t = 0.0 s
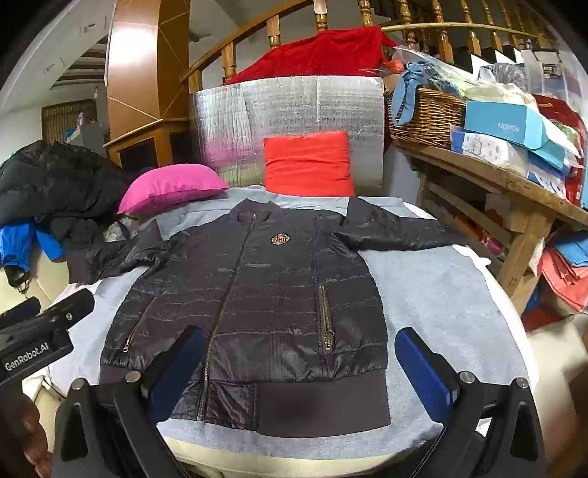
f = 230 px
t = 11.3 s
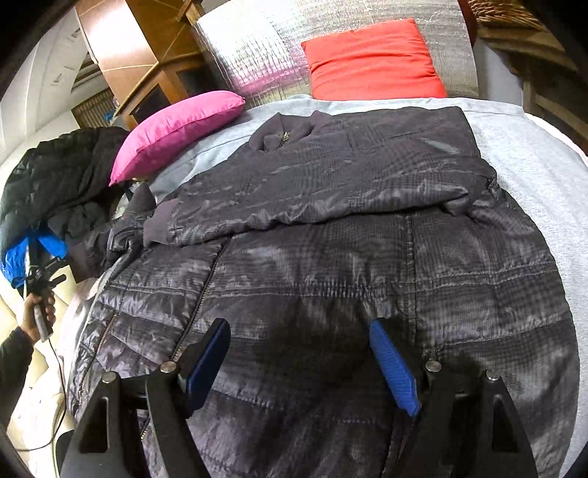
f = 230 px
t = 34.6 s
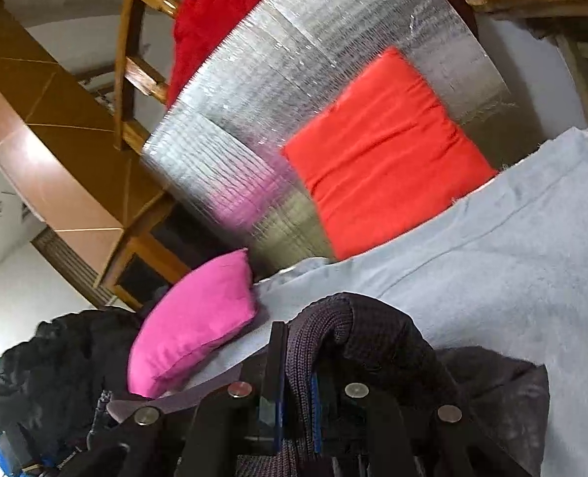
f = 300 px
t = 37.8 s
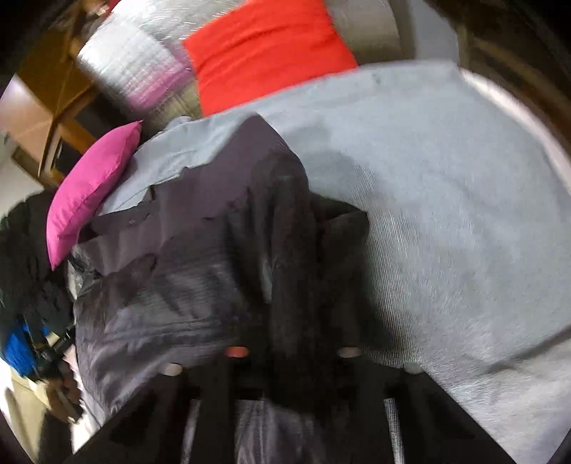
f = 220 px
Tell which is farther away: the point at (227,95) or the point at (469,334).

The point at (227,95).

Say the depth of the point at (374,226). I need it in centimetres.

15.4 cm.

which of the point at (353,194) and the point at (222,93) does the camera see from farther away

The point at (222,93).

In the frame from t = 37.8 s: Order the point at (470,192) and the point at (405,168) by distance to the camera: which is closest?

The point at (470,192).

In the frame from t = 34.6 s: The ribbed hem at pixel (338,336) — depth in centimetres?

11.0 cm.

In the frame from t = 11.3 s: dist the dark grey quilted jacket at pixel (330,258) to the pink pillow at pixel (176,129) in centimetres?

48.7 cm.

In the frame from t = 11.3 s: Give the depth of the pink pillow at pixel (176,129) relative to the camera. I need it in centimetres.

39.7 cm.

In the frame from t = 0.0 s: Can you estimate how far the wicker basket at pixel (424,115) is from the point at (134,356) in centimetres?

100.0 cm.

